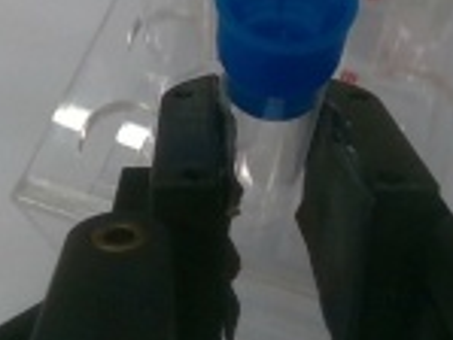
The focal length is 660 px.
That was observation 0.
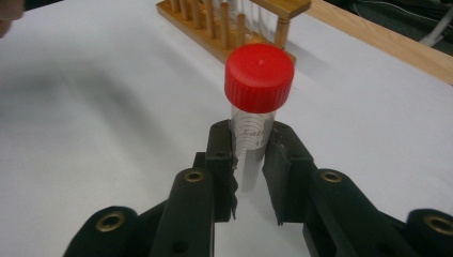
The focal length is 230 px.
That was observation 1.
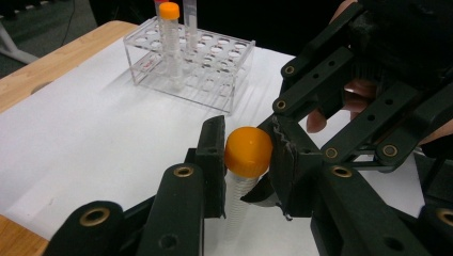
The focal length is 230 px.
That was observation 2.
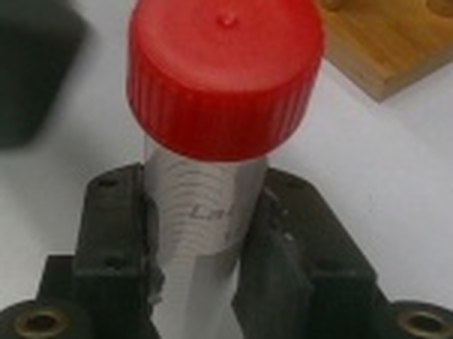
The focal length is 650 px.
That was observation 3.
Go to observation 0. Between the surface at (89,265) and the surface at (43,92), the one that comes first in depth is the surface at (89,265).
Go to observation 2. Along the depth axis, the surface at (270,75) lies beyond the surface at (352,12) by 26 centimeters.
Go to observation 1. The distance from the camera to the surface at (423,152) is 23 centimeters.
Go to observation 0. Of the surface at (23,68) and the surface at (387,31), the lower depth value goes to the surface at (387,31).
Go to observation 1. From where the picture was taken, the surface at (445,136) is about 24 centimeters away.
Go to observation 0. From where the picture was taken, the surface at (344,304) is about 8 centimeters away.
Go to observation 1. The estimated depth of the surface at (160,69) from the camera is 31 centimeters.
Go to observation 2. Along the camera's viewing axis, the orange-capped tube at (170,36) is 27 centimeters out.
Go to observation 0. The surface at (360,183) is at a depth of 8 centimeters.
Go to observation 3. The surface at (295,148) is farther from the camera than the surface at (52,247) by 4 centimeters.
